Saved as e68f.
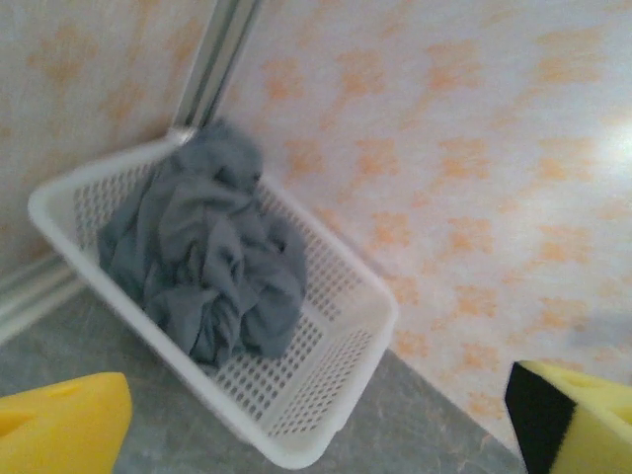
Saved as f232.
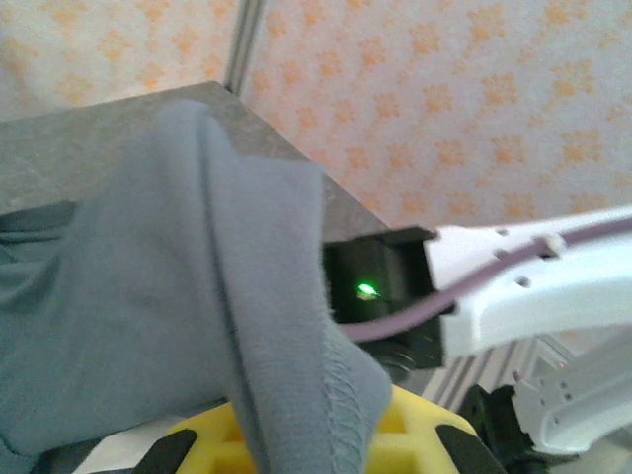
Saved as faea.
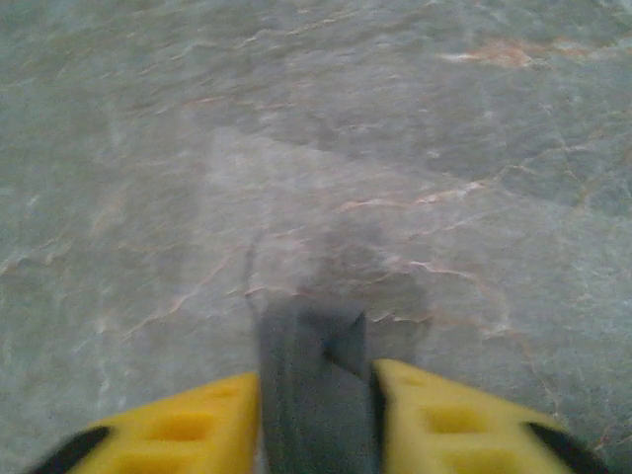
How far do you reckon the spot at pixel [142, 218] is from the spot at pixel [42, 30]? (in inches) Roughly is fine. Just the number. 4
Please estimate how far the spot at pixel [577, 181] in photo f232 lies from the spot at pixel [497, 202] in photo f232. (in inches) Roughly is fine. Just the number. 5
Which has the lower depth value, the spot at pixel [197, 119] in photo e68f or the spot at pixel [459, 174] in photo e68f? spot at pixel [459, 174] in photo e68f
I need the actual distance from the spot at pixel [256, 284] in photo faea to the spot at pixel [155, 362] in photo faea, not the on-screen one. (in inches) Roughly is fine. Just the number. 2
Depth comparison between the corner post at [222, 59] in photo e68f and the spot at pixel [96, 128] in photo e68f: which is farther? corner post at [222, 59] in photo e68f
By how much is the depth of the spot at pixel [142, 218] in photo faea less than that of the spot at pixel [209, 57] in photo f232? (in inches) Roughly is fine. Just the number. 25
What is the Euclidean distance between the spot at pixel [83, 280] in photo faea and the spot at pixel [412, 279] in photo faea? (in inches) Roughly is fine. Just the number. 5
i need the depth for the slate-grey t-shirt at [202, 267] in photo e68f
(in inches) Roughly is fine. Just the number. 16
